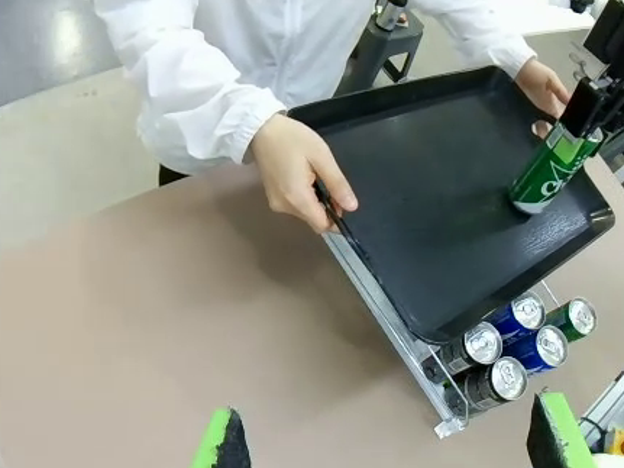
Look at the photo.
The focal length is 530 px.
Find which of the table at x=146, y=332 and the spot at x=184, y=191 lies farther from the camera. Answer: the spot at x=184, y=191
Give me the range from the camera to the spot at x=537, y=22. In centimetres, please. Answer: 123.3 centimetres
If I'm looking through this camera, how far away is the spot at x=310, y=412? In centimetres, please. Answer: 60.6 centimetres
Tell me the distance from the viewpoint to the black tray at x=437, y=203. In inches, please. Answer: 23.3 inches
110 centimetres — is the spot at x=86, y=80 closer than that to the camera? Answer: no
